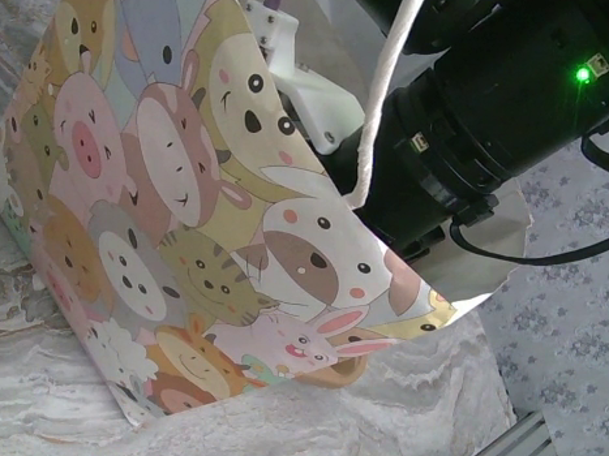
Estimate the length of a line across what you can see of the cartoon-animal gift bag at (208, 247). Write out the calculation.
True span ~ 19.8 cm
Endpoints: (51, 23), (300, 377)
Span in the image = sqrt((300 - 51)**2 + (377 - 23)**2) = 433 px
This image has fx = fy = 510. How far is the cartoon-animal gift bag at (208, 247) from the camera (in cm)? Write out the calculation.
Depth = focal length * true span / span in the image = 510 * 19.8 / 433 = 23.3 cm
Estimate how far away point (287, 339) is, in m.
0.220
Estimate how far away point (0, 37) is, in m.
0.395
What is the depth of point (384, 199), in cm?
21.6
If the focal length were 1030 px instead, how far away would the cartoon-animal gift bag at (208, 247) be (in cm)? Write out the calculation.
Depth = focal length * true span / span in the image = 1030 * 19.8 / 433 = 47.1 cm
